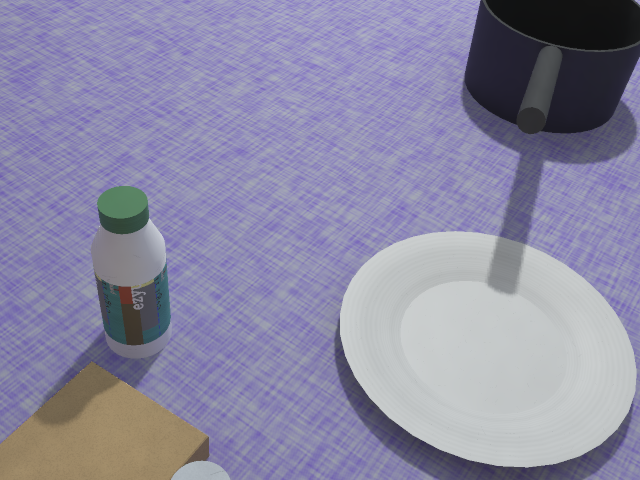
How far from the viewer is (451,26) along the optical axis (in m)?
0.92

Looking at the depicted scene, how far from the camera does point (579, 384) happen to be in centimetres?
54.3

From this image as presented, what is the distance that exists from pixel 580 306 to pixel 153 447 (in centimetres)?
33.7

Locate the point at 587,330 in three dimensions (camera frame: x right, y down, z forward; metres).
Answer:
(0.201, 0.068, 0.577)

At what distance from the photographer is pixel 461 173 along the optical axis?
0.72 m

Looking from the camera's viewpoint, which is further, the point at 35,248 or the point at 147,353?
the point at 35,248

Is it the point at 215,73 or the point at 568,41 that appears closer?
the point at 215,73

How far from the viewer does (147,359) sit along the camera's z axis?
0.54 m

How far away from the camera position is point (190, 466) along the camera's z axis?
37.4 centimetres

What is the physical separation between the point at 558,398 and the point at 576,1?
498 millimetres

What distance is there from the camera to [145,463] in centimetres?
45.3

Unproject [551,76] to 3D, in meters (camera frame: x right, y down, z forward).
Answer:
(0.195, -0.138, 0.648)

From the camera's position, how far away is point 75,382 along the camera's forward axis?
0.49m

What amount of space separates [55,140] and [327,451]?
0.39 meters

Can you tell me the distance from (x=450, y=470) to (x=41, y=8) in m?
0.69

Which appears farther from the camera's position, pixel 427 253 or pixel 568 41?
pixel 568 41

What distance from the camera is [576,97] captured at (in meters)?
0.75
